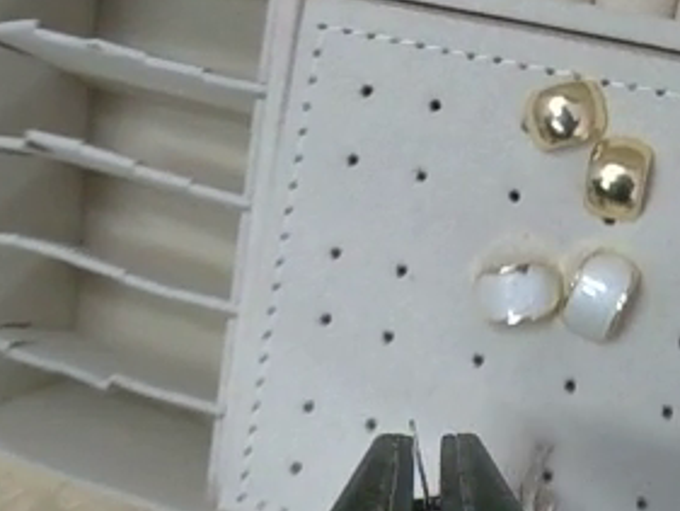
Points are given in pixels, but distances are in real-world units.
Pixel 240,308 lies at a distance from pixel 296,49 of about 0.047 meters.
Pixel 584,473 lies at a distance from pixel 64,337 of about 0.117 meters.
Pixel 613,85 lies at a distance from pixel 586,13 of about 0.012 meters.
Of pixel 64,337 and pixel 240,308, the camera is closer to pixel 240,308.
From the viewpoint of this photo, pixel 586,13 is 0.162 meters away.
Pixel 671,209 is at a depth of 0.162 meters.
From the look of it, pixel 584,473 is 0.172 meters from the camera.
From the viewpoint of this photo, pixel 613,85 is 0.164 meters away.
